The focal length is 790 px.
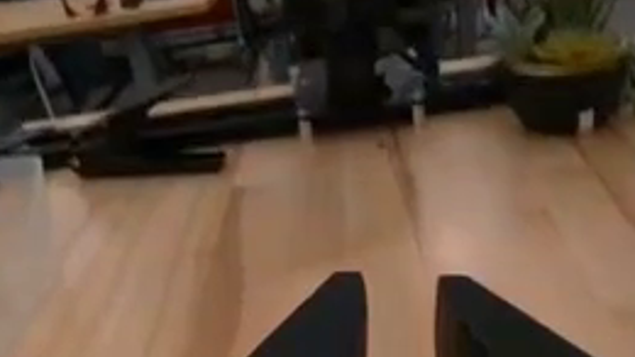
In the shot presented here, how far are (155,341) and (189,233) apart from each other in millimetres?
144

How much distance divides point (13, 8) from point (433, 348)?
7.896ft

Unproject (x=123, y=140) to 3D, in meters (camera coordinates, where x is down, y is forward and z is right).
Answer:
(-0.036, 0.747, -0.182)

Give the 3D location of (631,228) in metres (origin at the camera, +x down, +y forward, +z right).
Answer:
(0.032, 0.499, 0.201)

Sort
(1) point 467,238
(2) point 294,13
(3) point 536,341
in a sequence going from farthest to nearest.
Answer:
1. (2) point 294,13
2. (1) point 467,238
3. (3) point 536,341

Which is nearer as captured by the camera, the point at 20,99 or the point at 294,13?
the point at 294,13

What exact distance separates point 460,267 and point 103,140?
40.4 centimetres

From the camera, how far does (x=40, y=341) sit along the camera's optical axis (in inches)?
18.71

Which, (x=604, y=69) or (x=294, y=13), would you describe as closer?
(x=294, y=13)

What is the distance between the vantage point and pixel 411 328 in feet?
1.40

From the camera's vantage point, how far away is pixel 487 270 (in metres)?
0.48

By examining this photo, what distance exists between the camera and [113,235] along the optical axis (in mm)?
606

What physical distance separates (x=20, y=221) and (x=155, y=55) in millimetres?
1988

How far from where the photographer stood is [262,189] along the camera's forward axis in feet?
2.13

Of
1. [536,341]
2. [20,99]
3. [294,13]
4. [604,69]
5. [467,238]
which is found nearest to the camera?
[536,341]

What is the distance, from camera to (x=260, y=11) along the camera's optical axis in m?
0.58

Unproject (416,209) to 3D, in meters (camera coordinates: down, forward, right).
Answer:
(0.022, 0.570, 0.071)

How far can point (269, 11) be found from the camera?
23.02 inches

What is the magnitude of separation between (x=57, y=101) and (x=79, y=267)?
2.92 m

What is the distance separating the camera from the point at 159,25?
207.1 cm

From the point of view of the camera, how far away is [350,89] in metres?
0.74

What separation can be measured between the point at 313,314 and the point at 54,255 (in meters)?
0.50

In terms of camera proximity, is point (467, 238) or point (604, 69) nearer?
point (467, 238)
